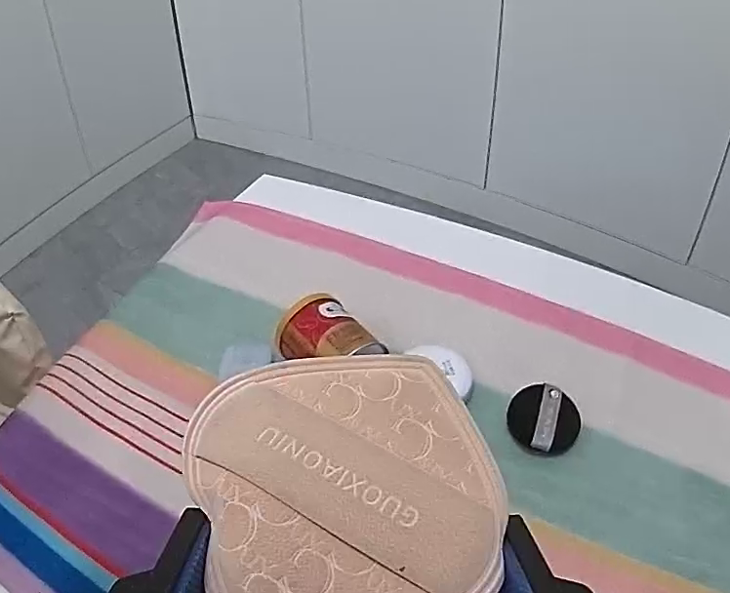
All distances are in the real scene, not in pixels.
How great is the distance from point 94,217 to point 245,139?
1.538ft

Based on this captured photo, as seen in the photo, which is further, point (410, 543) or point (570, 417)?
point (570, 417)

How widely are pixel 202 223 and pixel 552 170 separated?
836 mm

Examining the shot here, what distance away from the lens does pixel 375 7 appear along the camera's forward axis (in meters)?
1.172

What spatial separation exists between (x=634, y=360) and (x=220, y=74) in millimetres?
1393

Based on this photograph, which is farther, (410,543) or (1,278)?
(1,278)

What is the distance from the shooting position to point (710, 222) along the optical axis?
1.042 meters

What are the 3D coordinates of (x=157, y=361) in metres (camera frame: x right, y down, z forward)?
(-0.163, 0.049, 0.452)

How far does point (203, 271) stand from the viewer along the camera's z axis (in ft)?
1.745

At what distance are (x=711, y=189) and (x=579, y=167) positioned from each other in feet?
0.904

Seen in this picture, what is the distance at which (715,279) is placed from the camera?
110.3 cm

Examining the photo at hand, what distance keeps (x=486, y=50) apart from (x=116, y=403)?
0.987m

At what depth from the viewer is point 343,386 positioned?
123 mm

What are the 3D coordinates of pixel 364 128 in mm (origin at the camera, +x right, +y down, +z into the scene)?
(0, -401, 1390)

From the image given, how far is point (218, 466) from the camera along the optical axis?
4.36 inches

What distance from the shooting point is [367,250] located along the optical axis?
0.549 metres

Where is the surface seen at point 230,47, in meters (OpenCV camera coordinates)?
(-0.338, -0.654, 1.440)

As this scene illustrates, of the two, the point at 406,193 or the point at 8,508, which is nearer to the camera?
the point at 8,508

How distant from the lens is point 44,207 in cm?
133.5

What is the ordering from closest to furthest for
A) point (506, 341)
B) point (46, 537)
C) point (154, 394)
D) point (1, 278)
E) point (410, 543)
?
point (410, 543) → point (46, 537) → point (154, 394) → point (506, 341) → point (1, 278)

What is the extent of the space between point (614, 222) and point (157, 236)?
1.023 metres

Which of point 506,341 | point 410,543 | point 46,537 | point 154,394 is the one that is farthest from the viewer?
point 506,341

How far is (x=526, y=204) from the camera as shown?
127.5 centimetres
